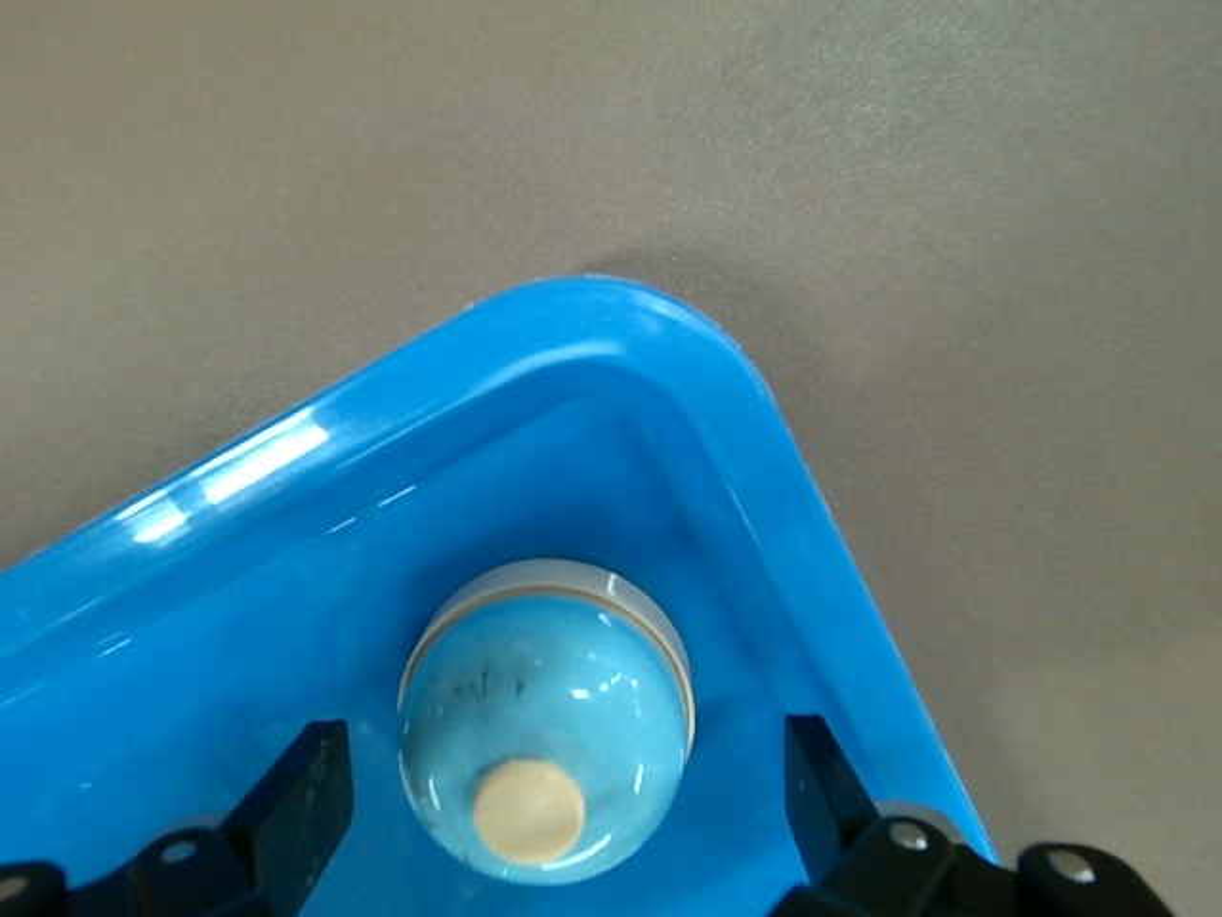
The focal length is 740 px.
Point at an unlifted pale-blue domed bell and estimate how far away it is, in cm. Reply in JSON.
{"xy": [545, 715], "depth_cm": 13.3}
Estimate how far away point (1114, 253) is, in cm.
15.1
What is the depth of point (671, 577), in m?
0.165
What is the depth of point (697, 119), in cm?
14.8
